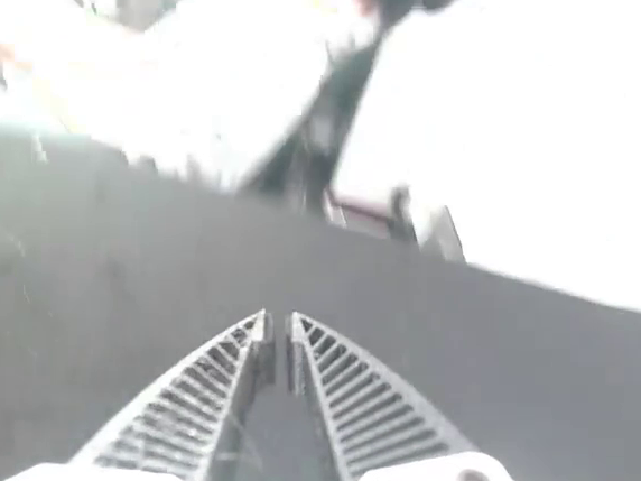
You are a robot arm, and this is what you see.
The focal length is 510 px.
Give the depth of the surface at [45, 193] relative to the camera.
40.8cm

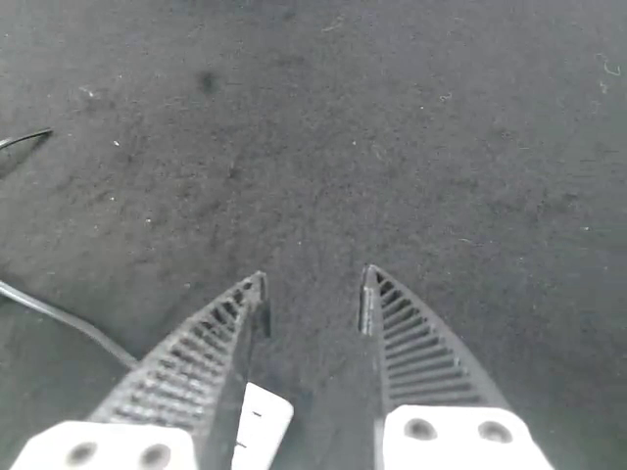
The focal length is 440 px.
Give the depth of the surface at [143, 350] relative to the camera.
20.6cm

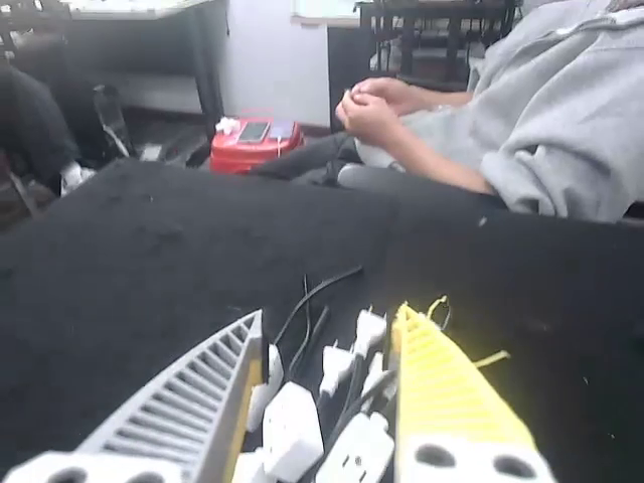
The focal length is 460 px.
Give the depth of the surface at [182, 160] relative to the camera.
198.3cm

